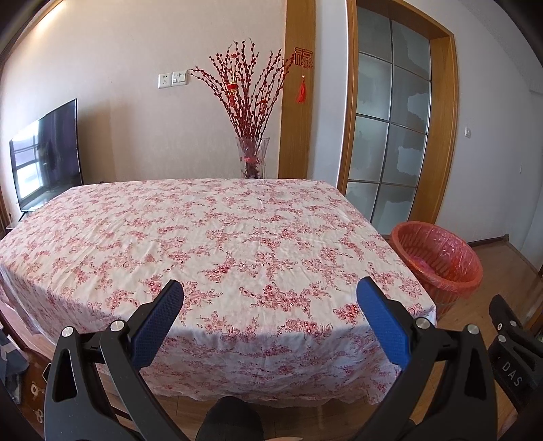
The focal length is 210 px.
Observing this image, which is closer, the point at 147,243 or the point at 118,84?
the point at 147,243

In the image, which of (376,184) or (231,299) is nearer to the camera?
(231,299)

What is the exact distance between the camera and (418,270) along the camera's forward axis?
32.9cm

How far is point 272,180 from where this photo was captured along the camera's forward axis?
0.718 metres

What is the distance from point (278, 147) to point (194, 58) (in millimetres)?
705

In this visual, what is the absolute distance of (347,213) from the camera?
51.1cm

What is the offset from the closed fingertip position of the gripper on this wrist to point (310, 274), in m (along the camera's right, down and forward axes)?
(0.059, 0.047, 0.177)

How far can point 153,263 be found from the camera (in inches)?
11.72

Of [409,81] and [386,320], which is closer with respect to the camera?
[386,320]

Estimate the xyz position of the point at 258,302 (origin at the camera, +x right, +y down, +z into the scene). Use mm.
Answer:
(-16, 104, 254)

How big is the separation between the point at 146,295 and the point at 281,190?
487 mm

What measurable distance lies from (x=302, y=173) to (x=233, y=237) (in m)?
0.850

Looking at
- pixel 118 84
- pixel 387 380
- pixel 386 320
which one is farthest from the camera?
pixel 118 84

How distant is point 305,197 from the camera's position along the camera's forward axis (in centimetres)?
59.2

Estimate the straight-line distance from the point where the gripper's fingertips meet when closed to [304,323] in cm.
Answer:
13.6

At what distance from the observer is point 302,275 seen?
1.000 feet

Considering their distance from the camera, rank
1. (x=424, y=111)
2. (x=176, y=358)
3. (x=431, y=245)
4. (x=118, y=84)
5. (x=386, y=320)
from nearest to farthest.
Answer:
(x=386, y=320) < (x=176, y=358) < (x=431, y=245) < (x=118, y=84) < (x=424, y=111)

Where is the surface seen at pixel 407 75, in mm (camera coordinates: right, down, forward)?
(1097, -1172, 1106)

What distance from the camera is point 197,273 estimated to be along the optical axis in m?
0.292

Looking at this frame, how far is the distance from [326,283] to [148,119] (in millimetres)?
1204

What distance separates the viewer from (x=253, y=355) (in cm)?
23.2

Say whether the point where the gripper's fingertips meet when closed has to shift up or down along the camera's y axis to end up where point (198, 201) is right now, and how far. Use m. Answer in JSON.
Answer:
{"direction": "up", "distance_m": 0.085}

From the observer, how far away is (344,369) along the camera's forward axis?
0.285 m

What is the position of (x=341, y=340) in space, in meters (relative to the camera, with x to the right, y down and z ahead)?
(0.093, 0.157, 0.231)

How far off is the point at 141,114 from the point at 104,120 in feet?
0.982

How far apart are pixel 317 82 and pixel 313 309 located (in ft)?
3.631

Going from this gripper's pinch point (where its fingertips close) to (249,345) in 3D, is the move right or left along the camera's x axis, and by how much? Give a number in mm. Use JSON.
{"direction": "left", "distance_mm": 26}
